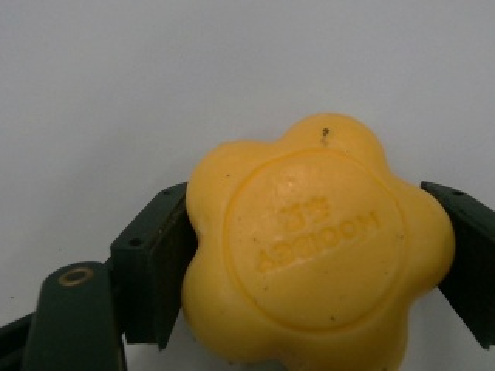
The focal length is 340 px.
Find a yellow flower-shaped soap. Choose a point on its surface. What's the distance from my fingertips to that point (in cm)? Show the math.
Where the fingertips would meet: at (301, 207), depth: about 11.4 cm
Yellow flower-shaped soap: at (325, 235), depth: about 6.1 cm
Forward = object depth - fingertip depth = 6.1 - 11.4 = -5.3 cm
Right of the fingertips: about 0.0 cm
Down from the fingertips: about 0.2 cm
Straight-line distance = sqrt(forward^2 + right^2 + down^2) = sqrt((-5.3)^2 + 0.0^2 + 0.2^2) = 5.3 cm
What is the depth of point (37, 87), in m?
0.122
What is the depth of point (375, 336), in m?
0.061
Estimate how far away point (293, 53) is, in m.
0.125
